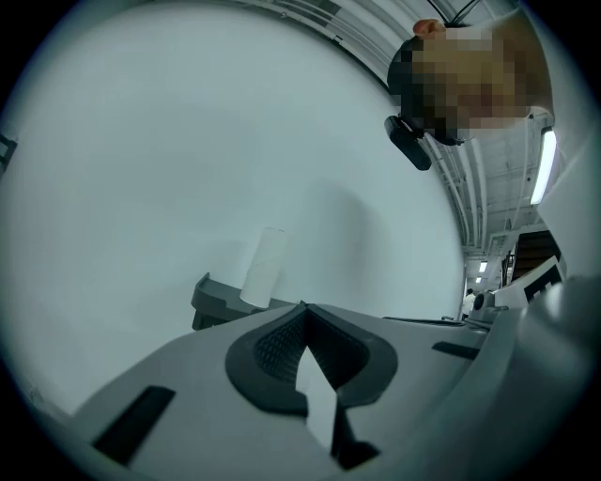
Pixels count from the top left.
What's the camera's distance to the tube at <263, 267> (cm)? around 18.0 cm
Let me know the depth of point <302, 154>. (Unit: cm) around 27.9 cm
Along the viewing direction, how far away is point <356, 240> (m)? around 0.336 m
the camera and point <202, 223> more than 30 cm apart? nope
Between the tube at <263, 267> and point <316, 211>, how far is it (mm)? around 163 mm
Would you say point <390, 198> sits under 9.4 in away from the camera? nope
